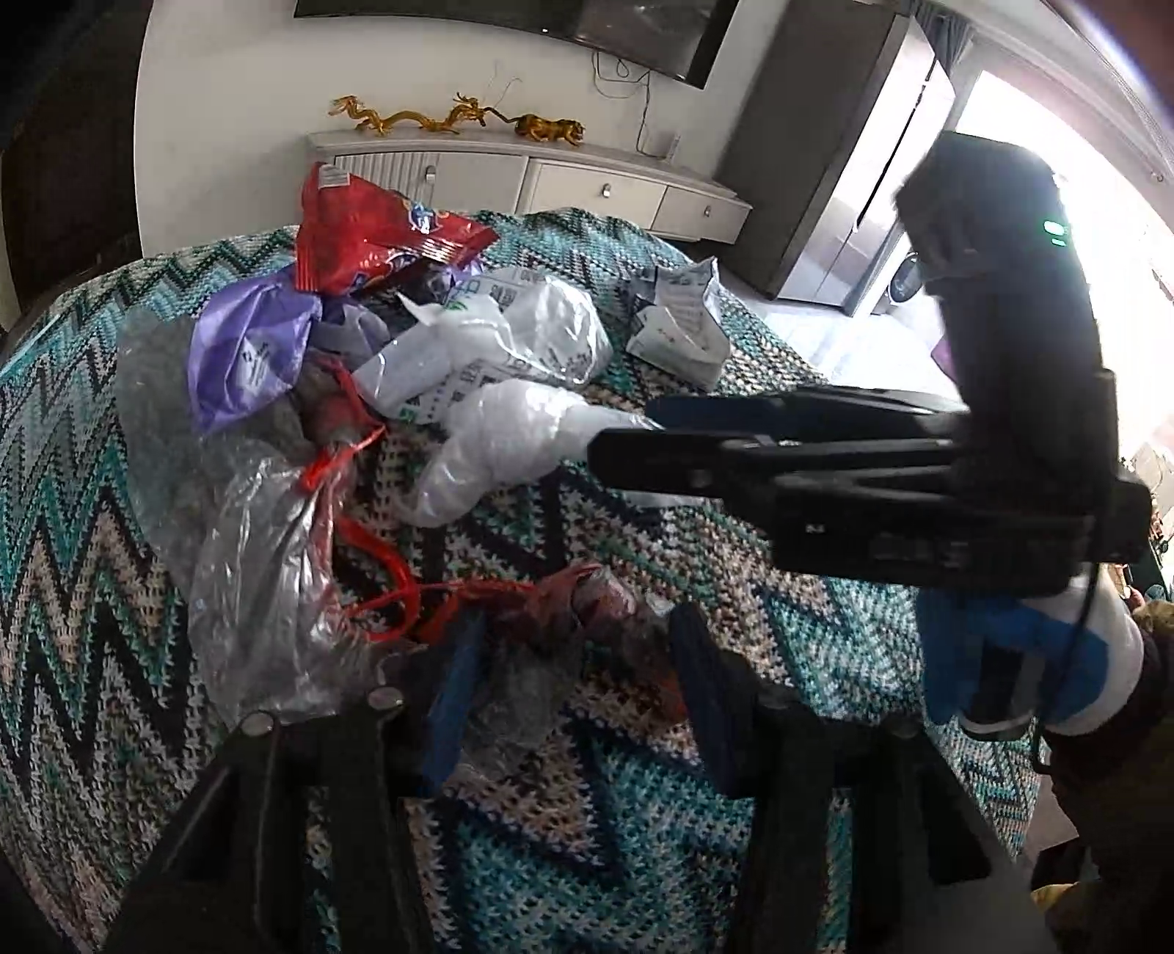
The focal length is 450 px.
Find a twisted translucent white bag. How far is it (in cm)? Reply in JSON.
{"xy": [500, 448], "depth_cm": 13.1}
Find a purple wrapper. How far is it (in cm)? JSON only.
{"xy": [243, 353], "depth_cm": 10.1}
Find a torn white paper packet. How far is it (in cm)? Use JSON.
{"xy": [683, 316], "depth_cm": 22.9}
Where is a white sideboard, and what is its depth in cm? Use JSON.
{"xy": [529, 177], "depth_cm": 112.4}
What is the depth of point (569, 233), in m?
0.331
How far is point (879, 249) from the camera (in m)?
1.924
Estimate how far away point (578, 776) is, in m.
0.102
